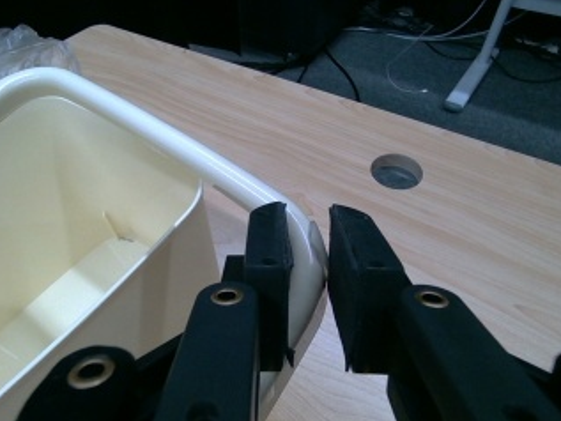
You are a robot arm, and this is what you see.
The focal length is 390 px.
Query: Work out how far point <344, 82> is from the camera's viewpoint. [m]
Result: About 1.597 metres
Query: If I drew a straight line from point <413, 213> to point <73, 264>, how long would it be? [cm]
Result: About 29.6 centimetres
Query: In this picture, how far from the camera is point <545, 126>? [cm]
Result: About 137.5 centimetres
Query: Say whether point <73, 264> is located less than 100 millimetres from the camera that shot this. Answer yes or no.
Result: No
